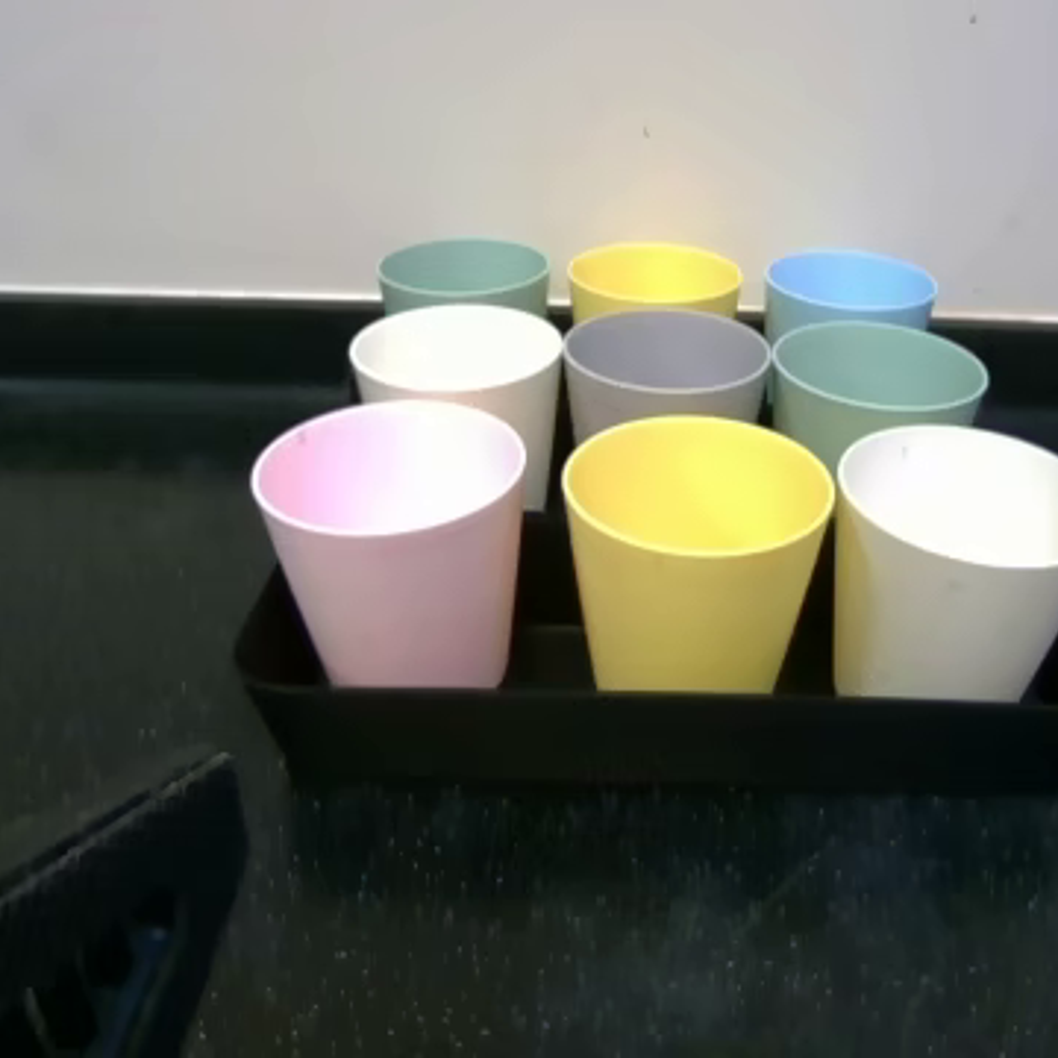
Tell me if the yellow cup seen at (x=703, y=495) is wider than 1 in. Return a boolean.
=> True
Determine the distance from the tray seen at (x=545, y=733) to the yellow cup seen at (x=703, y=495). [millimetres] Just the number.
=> 90
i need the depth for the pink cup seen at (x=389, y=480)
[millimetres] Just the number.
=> 290
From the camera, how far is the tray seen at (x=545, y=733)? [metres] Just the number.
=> 0.268
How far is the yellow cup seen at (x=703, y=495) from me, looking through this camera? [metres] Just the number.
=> 0.304
